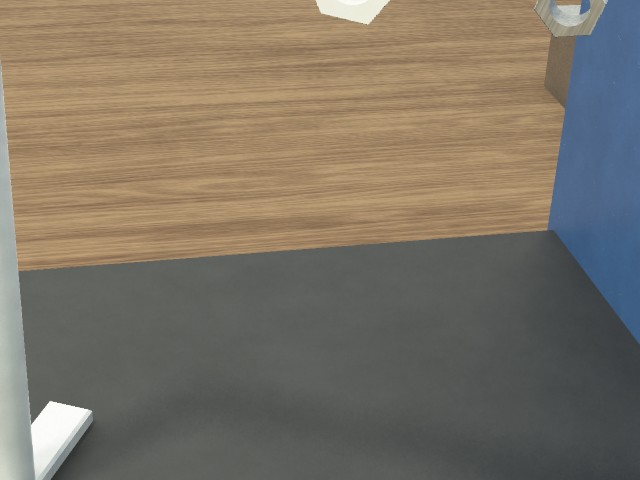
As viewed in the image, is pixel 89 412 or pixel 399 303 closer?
pixel 89 412

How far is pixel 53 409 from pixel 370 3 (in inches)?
15.47

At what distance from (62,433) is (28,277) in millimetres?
209

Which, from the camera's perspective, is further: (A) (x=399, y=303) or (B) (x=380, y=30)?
(B) (x=380, y=30)

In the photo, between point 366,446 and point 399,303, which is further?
point 399,303

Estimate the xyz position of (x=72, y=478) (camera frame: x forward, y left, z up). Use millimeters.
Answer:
(806, 151, -146)

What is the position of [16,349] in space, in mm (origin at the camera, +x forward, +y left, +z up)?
(727, 167, -60)

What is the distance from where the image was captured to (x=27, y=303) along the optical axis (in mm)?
972

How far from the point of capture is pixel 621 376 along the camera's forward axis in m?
0.925

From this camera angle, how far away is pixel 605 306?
1003 mm

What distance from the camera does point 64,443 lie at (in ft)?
2.680

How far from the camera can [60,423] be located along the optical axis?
2.733 feet

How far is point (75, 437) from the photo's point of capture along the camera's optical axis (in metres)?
0.829

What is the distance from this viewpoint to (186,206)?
9.521ft

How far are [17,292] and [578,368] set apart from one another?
16.26 inches

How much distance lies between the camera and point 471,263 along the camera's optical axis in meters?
1.049

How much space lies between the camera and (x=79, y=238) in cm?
276.2

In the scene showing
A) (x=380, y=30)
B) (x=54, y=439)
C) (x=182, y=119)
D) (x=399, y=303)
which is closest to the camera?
(x=54, y=439)

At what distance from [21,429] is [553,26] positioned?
0.392 meters

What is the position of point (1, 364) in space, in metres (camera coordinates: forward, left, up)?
(0.725, 0.175, -0.068)

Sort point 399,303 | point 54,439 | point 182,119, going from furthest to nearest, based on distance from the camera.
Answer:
point 182,119 > point 399,303 > point 54,439

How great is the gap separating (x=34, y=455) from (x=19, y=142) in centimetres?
242.2

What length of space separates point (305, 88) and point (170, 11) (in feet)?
2.194
